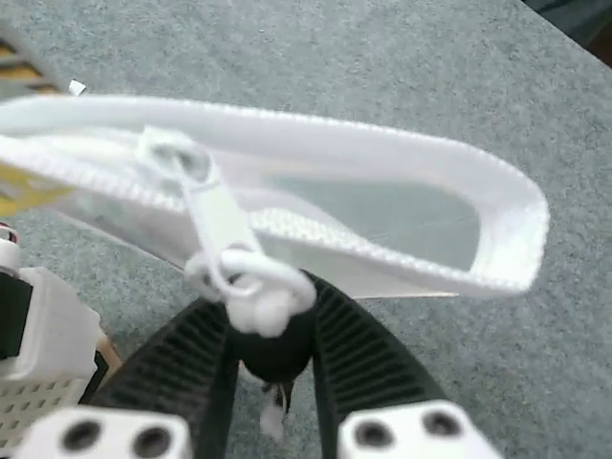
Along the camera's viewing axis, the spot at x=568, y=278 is 323 mm out.
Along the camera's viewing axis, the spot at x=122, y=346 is 285 mm out.
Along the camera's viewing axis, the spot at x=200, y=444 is 76 mm out.
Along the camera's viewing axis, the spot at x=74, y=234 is 316 mm out.
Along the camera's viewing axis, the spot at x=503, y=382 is 289 mm out.
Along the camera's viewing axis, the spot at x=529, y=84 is 404 mm out.
